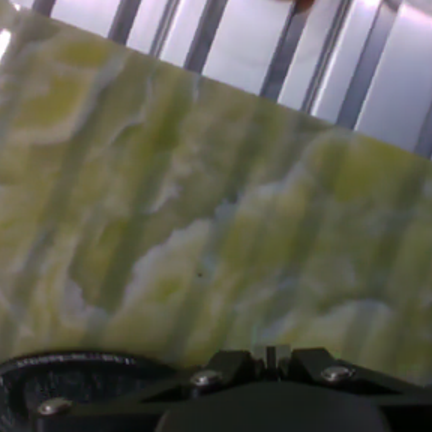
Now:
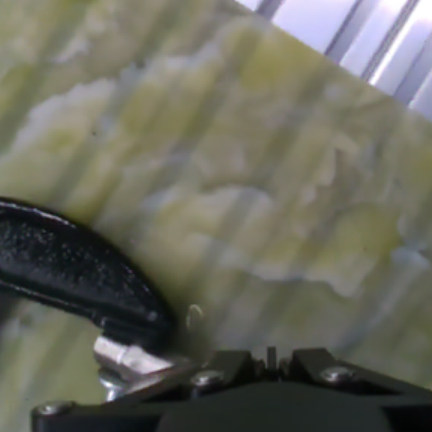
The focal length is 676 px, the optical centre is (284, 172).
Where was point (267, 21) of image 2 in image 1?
[350, 131]
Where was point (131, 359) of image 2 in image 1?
out of view
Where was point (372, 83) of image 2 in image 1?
out of view
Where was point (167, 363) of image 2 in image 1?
out of view
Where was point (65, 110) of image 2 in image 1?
[166, 257]
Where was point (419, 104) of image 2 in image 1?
out of view
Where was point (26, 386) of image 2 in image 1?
out of view
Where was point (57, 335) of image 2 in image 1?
out of view
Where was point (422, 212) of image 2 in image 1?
out of view
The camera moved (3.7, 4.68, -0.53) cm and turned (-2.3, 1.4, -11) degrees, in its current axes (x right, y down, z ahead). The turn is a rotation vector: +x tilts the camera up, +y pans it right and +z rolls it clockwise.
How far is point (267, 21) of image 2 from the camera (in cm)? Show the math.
Same point in image 1: (350, 131)
Lens distortion: small
Without the rotation = (350, 131) rotated by (2.3, -1.4, 11) degrees = (343, 116)
Disparity in y = 116 - 21 = 95 px
Pixels from centre = 116 - 172 = -56 px
Depth = (focal length · move down - pixels from centre · move ahead) / disparity = (676 · 4.68 - (-56) · (-0.53)) / 95 = (3163.68 - 29.68) / 95 = 3134 / 95 = 33.0 cm
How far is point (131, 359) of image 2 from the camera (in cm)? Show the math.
Same point in image 1: out of view, so can't triangulate
Depth by eye ≈ 32.1 cm
